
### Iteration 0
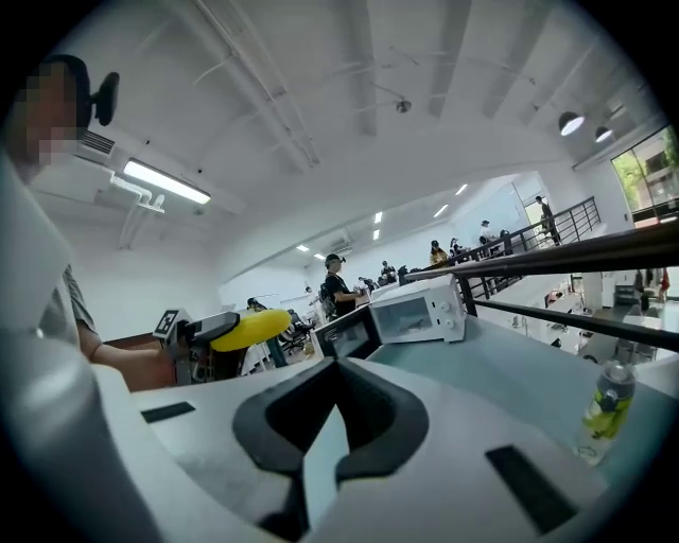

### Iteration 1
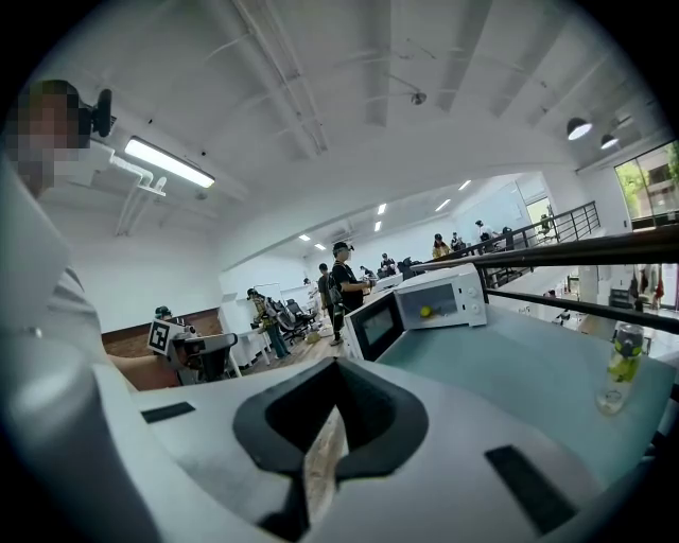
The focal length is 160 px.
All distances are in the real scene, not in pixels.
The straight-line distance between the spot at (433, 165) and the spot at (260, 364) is 15.9 feet.
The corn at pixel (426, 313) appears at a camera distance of 2.6 feet.
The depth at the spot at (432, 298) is 2.6 feet.
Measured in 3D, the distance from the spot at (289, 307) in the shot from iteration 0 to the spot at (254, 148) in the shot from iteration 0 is 13.4 feet.
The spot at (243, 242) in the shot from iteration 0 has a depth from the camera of 8.9 feet.
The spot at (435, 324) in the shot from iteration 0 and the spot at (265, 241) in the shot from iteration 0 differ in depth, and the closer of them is the spot at (435, 324) in the shot from iteration 0.
